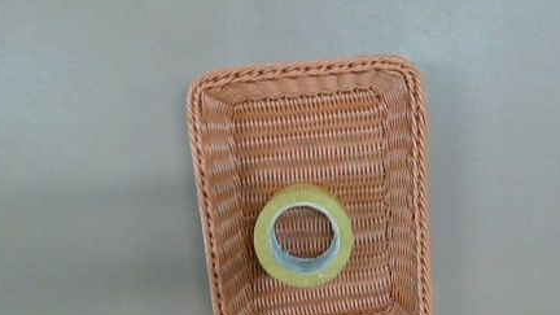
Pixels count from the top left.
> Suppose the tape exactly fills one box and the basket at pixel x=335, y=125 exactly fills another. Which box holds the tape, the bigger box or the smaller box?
the smaller box
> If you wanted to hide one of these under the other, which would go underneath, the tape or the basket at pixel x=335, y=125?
the tape
